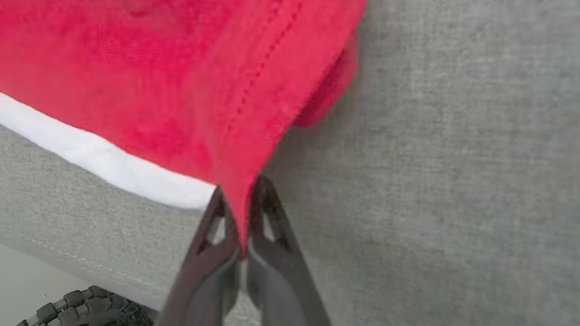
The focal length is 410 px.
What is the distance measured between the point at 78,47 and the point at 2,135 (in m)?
0.096

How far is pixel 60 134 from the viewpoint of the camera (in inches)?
7.18

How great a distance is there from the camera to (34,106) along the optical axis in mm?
186

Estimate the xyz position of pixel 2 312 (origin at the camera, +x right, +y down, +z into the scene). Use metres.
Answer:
(-0.613, 0.322, 0.791)

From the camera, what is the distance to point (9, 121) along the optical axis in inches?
7.88

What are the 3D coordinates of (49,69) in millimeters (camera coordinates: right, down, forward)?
(-116, -46, 181)

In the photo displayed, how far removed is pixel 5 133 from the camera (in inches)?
8.62

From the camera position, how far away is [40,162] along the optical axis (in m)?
0.202

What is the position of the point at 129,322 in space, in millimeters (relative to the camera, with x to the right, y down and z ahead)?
(-206, 205, 500)

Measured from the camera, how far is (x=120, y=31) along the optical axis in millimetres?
161

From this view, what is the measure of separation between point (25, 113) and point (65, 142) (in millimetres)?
35

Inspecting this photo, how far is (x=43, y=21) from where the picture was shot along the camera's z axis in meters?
0.181

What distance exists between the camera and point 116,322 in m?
0.489

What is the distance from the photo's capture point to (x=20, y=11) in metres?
0.188
